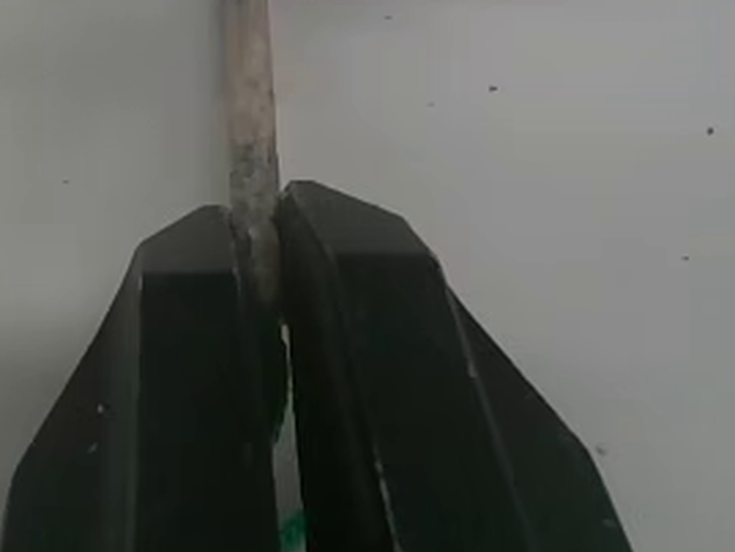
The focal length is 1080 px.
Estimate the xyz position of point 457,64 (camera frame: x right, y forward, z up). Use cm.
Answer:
(1.0, 12.8, 2.5)

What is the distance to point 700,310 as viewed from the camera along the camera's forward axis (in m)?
0.126

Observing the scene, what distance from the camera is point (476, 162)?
0.125 metres

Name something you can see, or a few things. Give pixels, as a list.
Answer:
- lace (247, 97)

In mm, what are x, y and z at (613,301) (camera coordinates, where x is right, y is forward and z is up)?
(26, 125, -2)

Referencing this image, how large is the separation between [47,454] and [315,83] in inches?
2.63

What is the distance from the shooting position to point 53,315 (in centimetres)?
11.3

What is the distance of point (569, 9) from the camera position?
5.19 inches

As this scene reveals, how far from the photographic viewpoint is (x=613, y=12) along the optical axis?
0.435 feet

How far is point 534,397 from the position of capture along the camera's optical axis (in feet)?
0.247

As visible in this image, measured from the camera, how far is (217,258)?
0.269 ft

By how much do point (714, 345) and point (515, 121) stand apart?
3.2 centimetres

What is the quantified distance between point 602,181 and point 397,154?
0.077 feet

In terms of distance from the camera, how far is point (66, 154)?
4.62 inches
